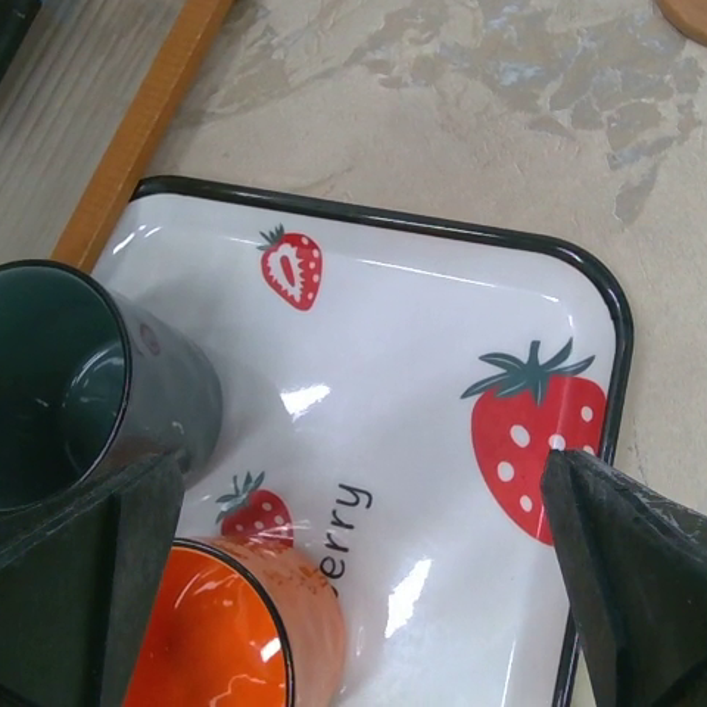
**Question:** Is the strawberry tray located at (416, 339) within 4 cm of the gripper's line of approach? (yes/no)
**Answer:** No

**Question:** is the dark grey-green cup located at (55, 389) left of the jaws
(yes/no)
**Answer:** Yes

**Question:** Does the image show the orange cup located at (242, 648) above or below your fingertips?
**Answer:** Below

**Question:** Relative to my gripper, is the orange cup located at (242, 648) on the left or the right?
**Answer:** left

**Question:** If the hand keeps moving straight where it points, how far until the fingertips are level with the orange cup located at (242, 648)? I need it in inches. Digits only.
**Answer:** 0.3

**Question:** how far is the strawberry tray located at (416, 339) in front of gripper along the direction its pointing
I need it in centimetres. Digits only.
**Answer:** 12.0

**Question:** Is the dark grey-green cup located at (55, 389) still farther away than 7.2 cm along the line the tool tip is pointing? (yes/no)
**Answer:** Yes

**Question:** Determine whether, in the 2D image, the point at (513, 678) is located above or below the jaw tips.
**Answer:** Below

